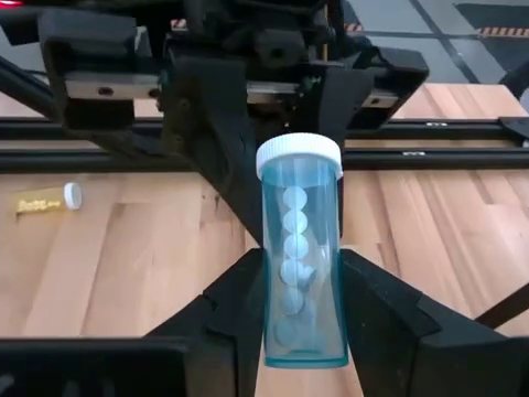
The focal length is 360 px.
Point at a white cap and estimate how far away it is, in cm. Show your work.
Pixel: (301, 142)
Edges: (257, 155), (339, 155)
Size in pixels = 339 - 257 = 82 px
Actual size: about 2.4 cm
Depth = focal length * actual size / size in pixels = 360 * 2.4 / 82 = 10.5 cm
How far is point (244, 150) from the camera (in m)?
0.141
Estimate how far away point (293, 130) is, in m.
0.189
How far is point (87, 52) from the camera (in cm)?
13.3
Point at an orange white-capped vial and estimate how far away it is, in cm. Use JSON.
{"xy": [54, 199], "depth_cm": 37.1}
